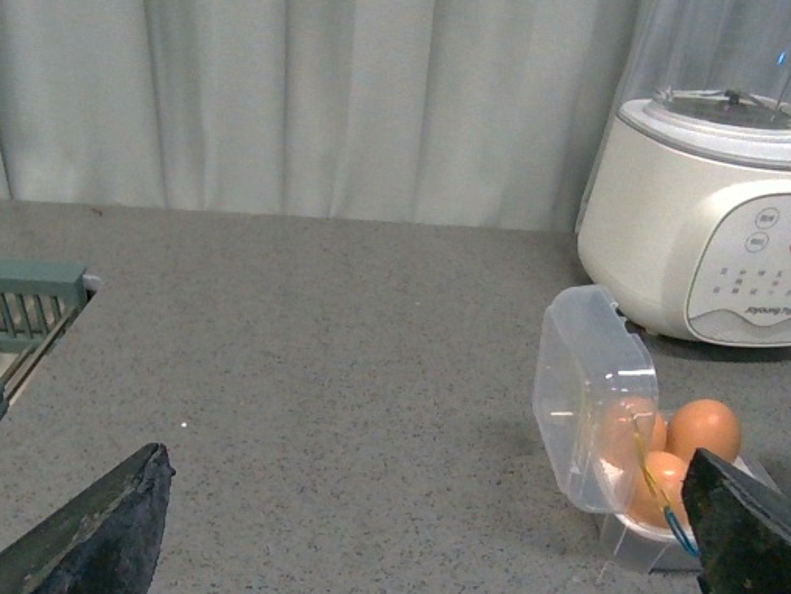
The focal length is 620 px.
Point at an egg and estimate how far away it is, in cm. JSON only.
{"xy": [709, 424], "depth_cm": 36.9}
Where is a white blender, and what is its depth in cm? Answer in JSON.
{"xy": [723, 211], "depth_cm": 45.7}
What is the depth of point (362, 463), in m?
0.403
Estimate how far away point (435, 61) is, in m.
0.652
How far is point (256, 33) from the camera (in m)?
0.631
